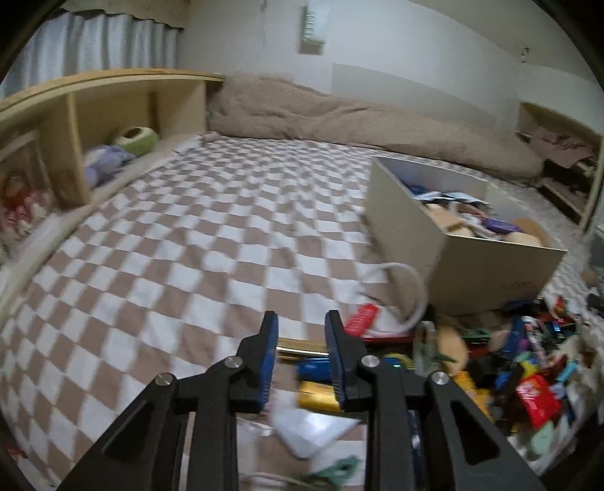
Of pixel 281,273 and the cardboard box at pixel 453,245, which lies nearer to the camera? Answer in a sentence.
The cardboard box at pixel 453,245 is closer.
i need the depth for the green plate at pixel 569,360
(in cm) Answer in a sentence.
There isn't a green plate in this view.
